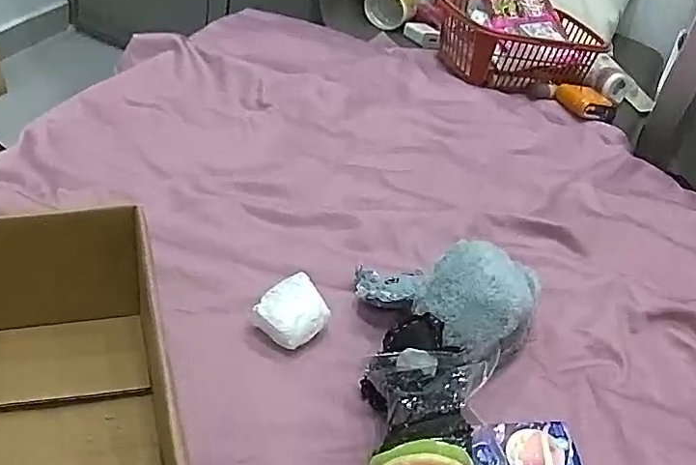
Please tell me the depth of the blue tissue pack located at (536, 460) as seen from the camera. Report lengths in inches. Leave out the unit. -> 15.5
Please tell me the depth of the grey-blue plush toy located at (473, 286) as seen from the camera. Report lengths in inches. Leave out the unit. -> 16.7
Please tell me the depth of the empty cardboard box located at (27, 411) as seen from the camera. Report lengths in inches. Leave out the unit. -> 16.5
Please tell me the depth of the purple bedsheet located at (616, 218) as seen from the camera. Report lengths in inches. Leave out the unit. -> 23.1
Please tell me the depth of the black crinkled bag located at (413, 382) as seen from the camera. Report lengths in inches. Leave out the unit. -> 16.0
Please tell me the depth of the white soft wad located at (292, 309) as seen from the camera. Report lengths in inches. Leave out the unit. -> 18.3
